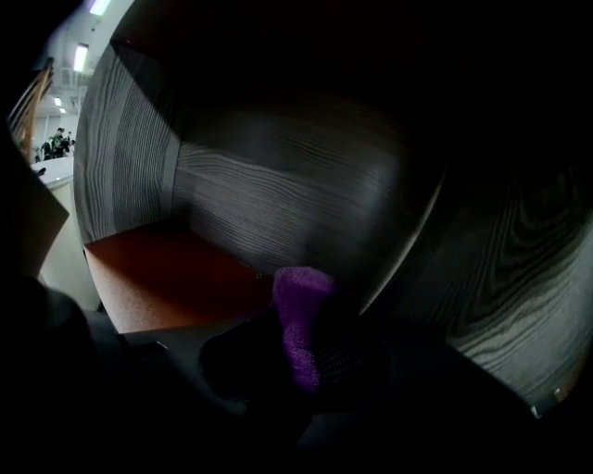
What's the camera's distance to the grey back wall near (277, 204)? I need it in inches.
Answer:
About 5.2 inches from the camera.
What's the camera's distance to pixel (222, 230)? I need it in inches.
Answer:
About 6.2 inches from the camera.
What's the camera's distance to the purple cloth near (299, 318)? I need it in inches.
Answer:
About 3.3 inches from the camera.
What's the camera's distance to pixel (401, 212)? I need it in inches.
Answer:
About 4.3 inches from the camera.
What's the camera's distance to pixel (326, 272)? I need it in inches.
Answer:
About 5.6 inches from the camera.
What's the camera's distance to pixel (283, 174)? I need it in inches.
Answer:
About 4.9 inches from the camera.
